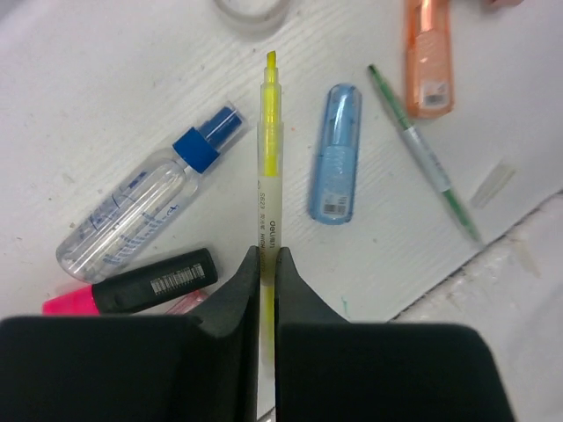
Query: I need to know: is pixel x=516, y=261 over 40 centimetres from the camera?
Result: no
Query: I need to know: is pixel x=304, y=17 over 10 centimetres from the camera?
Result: yes
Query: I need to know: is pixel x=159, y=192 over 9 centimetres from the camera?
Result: yes
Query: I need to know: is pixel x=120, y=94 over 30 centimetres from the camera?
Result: no
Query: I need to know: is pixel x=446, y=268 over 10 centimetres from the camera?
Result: yes
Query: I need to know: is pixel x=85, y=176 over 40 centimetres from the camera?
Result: no
